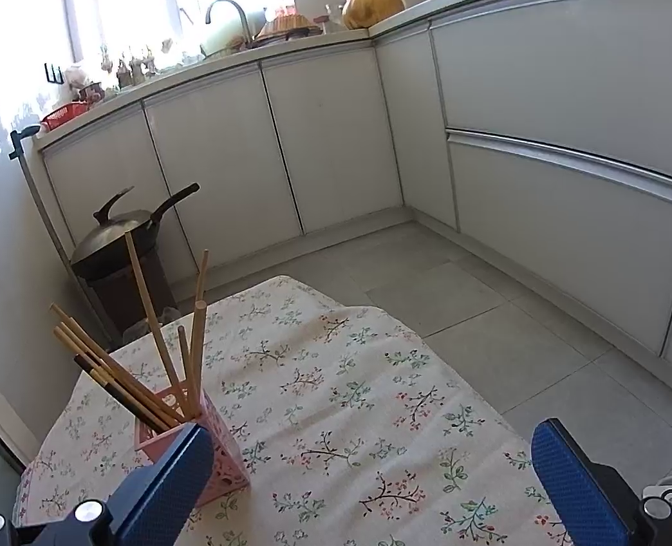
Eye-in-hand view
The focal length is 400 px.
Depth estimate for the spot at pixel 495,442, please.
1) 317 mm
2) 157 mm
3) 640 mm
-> 1
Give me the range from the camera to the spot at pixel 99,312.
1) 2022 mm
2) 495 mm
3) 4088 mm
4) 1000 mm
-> 4
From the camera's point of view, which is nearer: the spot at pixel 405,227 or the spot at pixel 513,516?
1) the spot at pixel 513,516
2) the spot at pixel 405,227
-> 1
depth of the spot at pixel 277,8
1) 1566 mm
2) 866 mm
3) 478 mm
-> 1
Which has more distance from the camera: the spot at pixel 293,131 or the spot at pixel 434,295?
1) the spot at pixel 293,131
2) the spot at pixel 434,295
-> 1
